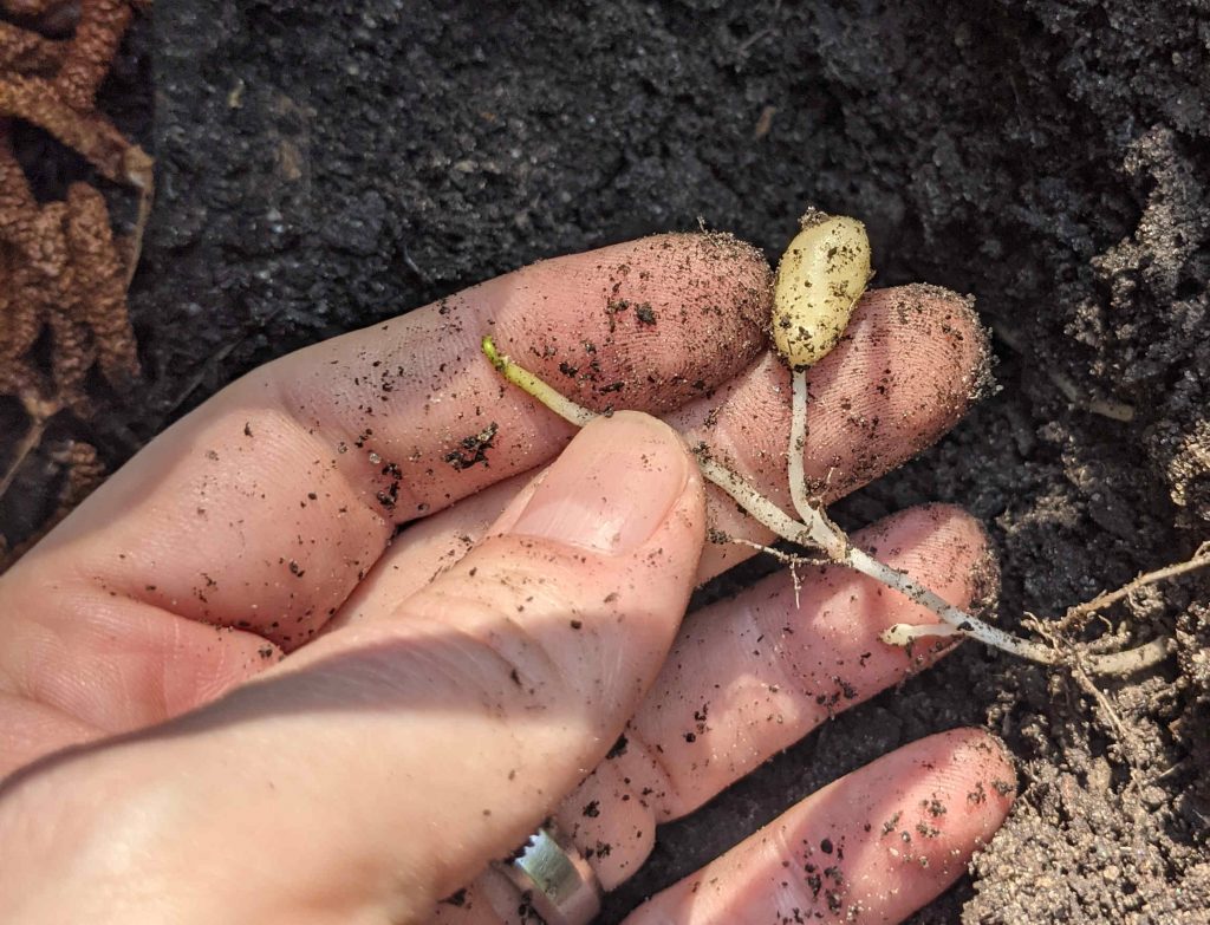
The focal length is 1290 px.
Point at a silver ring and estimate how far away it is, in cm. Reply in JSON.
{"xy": [554, 878], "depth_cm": 15.2}
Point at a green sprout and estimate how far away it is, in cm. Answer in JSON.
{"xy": [804, 345], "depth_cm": 14.3}
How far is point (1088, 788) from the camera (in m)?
0.15
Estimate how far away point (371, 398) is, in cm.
14.8
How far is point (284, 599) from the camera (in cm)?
14.8
